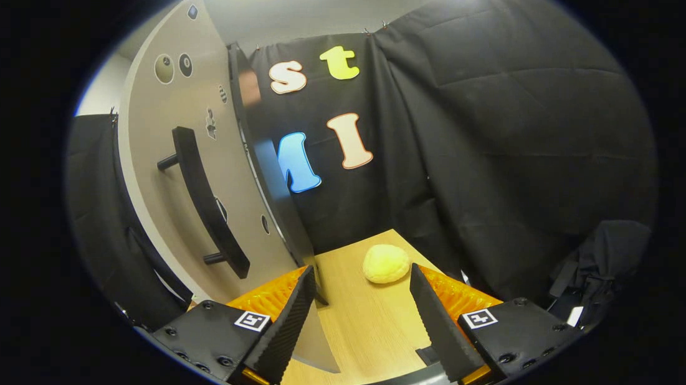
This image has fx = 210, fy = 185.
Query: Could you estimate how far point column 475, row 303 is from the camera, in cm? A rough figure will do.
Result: Approximately 8 centimetres.
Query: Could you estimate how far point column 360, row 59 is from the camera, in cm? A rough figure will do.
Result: Approximately 94 centimetres.
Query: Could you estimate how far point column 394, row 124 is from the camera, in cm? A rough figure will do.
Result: Approximately 96 centimetres.
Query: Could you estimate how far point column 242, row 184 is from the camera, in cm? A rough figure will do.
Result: Approximately 32 centimetres.
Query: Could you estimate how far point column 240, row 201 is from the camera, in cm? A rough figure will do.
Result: Approximately 29 centimetres.
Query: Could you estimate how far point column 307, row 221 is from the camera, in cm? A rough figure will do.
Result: Approximately 97 centimetres.
